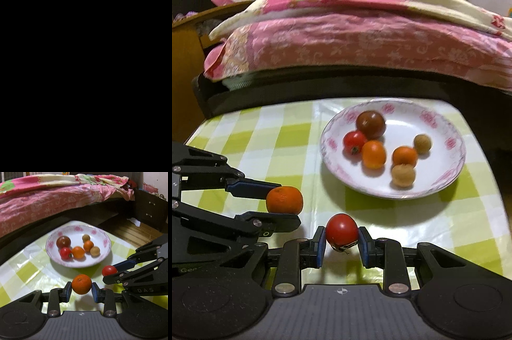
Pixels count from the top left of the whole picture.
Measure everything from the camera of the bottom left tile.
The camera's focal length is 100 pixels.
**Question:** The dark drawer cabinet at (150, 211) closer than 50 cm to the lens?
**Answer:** no

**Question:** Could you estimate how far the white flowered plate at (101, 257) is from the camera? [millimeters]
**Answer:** 230 mm

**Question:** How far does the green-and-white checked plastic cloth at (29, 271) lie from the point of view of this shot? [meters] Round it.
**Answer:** 0.22 m

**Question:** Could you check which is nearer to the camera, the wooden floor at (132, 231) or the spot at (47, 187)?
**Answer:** the spot at (47, 187)

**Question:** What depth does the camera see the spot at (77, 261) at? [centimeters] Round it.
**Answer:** 25 cm

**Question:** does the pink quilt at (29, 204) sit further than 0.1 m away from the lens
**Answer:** yes

